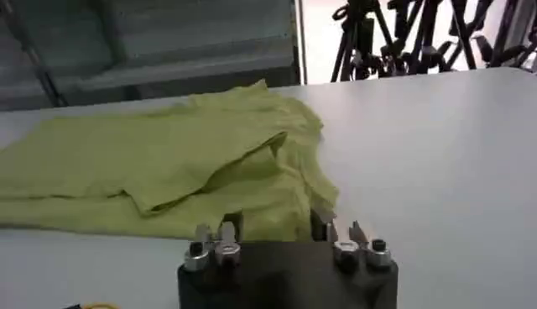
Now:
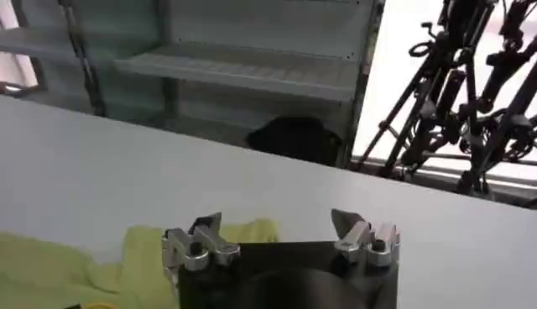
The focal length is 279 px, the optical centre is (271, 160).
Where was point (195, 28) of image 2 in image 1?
[146, 41]
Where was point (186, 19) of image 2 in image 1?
[136, 35]
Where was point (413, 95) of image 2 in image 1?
[346, 53]
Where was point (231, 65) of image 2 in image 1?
[185, 63]
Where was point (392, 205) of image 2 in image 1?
[313, 94]
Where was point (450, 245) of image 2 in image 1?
[349, 100]
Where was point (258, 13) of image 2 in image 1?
[198, 15]
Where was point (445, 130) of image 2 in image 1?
[375, 70]
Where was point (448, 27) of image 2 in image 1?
out of view
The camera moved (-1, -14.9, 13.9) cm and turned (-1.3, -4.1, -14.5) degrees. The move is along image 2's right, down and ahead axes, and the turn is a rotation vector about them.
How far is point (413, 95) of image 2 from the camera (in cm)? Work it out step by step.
Match in image 1: (346, 53)
Lens distortion: small
Without the rotation = (346, 53) rotated by (1.3, 4.1, 14.5) degrees = (395, 68)
Shift in y = 68 - 95 = -27 px
Pixels from centre = 68 - 160 = -92 px
Depth = (focal length · move down - pixels from centre · move ahead) / shift = (279 · (-14.9) - (-92) · 13.9) / (-27) = (-4157.1 - (-1278.8)) / (-27) = -2878.3 / (-27) = 106.6 cm
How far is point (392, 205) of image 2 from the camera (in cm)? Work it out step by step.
Match in image 1: (313, 94)
Lens distortion: small
Without the rotation = (313, 94) rotated by (1.3, 4.1, 14.5) degrees = (350, 102)
Shift in y = 102 - 205 = -103 px
Pixels from centre = 102 - 160 = -58 px
Depth = (focal length · move down - pixels from centre · move ahead) / shift = (279 · (-14.9) - (-58) · 13.9) / (-103) = (-4157.1 - (-806.2)) / (-103) = -3350.9 / (-103) = 32.5 cm
